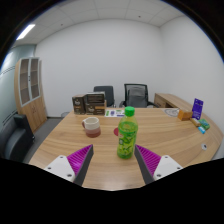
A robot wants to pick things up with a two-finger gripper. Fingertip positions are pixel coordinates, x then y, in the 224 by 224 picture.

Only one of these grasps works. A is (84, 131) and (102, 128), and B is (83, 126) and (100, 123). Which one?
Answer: B

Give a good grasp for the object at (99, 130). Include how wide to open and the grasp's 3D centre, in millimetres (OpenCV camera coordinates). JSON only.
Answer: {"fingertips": [[83, 126], [100, 124]], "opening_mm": 90, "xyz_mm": [-105, 73, 440]}

